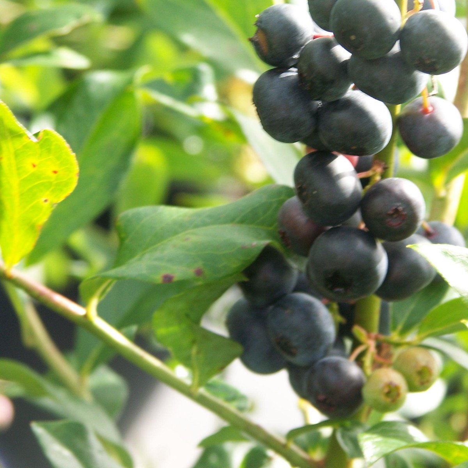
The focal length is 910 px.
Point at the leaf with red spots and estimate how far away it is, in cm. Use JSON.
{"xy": [196, 238], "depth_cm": 18.6}
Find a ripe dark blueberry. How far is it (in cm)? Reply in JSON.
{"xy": [387, 77], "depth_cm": 15.7}
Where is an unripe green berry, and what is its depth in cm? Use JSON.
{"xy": [385, 390], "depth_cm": 18.5}
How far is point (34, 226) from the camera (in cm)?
19.8
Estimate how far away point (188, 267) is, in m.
0.180
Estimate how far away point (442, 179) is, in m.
0.216
